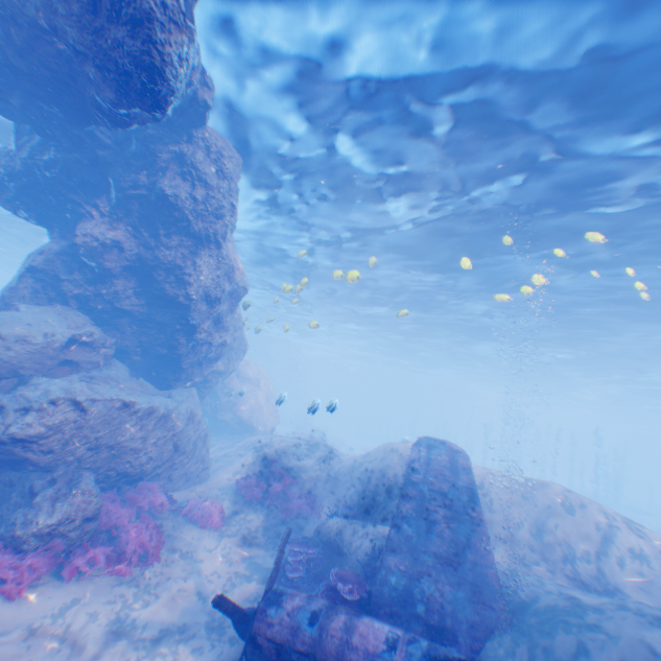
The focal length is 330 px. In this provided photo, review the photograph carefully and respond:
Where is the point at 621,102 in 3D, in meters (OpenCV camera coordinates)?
(7.05, -5.51, 8.03)

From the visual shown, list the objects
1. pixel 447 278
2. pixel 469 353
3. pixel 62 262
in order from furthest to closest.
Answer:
1. pixel 469 353
2. pixel 447 278
3. pixel 62 262

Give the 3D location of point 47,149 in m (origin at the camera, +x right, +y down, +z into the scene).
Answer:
(-8.21, -5.25, 9.68)

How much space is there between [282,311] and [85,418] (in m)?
27.9

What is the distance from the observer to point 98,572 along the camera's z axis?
7.48m

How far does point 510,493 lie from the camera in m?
10.8

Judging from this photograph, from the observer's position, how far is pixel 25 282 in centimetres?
1110

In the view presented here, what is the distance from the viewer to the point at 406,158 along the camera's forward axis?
11.2 meters

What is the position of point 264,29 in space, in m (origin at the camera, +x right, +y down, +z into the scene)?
(-1.61, -7.38, 8.15)

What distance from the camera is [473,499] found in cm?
899

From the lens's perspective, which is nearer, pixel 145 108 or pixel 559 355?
pixel 145 108

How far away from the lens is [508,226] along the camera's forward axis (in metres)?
13.6

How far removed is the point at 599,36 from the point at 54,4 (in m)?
10.4

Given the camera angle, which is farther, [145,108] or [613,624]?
[145,108]

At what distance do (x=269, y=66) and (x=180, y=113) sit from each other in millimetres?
2922

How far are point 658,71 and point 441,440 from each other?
418 inches

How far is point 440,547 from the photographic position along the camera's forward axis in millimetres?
7872

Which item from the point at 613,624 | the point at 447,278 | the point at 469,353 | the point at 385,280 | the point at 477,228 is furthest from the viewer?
the point at 469,353

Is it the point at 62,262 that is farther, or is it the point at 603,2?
the point at 62,262

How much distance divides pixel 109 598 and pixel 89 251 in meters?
9.34

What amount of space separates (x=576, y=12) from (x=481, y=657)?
40.5ft

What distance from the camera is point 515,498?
10566mm

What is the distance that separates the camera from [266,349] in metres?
51.7
